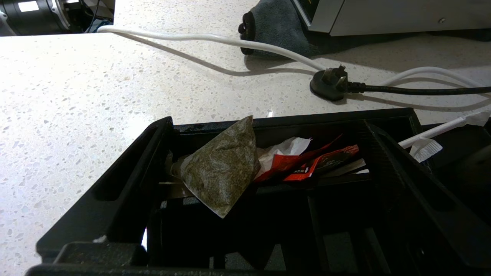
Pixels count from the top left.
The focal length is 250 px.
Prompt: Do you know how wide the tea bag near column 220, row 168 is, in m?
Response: 0.040 metres, roughly.

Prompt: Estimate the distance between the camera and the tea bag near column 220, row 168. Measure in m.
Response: Roughly 0.116 metres.

